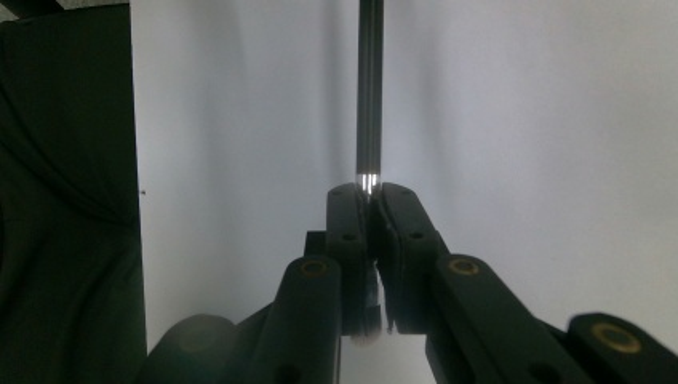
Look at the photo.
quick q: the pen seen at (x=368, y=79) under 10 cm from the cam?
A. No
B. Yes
B
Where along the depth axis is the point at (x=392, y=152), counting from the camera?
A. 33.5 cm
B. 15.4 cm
B
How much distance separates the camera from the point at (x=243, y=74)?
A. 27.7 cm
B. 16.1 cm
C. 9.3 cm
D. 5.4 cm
B
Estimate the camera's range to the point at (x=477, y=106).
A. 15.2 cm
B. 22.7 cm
A
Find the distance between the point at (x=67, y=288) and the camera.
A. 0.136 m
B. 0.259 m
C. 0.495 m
B
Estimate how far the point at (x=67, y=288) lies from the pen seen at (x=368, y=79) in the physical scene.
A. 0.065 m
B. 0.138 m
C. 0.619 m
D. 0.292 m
D
